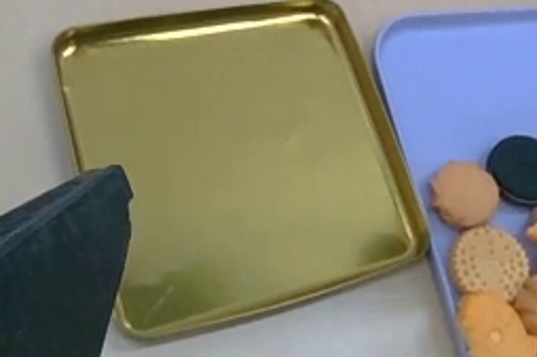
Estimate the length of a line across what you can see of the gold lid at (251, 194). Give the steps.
Physical size ≈ 17.8 cm
Opposite edges: (205, 12), (280, 308)
Size in the image = √((280 − 205)² + (308 − 12)²) = 305 px
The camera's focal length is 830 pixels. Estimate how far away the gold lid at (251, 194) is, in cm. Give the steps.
Distance from the camera = focal length × physical size / size in the image = 830 × 17.8 / 305 = 48.4 cm
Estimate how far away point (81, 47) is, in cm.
45.6
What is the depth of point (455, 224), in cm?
47.2
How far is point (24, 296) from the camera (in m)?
0.108
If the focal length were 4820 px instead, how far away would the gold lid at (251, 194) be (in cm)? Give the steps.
Distance from the camera = focal length × physical size / size in the image = 4820 × 17.8 / 305 = 281.3 cm
